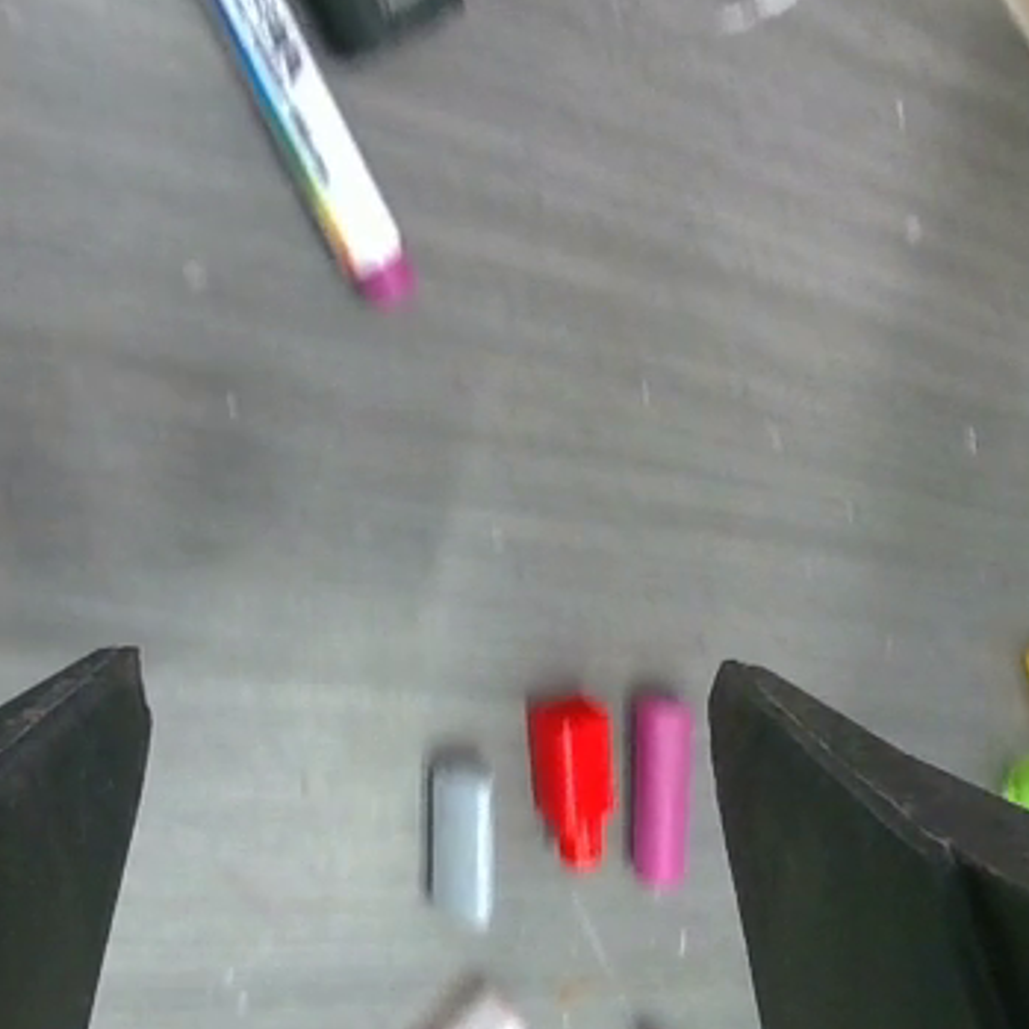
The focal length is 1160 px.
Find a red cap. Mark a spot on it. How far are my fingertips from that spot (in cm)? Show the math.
Where the fingertips would meet: pixel (426, 679), depth ≈ 14.9 cm
Red cap: pixel (570, 735), depth ≈ 22.8 cm
Ahead = object depth - fingertip depth = 22.8 - 14.9 = 7.9 cm
Right of the fingertips ≈ 2.7 cm
Down from the fingertips ≈ 2.0 cm
Total distance = √(ahead² + right² + down²) = √(7.9² + 2.7² + 2.0²) = 8.6 cm
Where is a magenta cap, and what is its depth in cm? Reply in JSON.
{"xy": [661, 720], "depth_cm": 23.9}
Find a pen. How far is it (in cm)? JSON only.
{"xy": [361, 219], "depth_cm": 19.1}
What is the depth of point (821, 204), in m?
0.242
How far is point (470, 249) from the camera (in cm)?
21.0
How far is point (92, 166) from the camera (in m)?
0.180
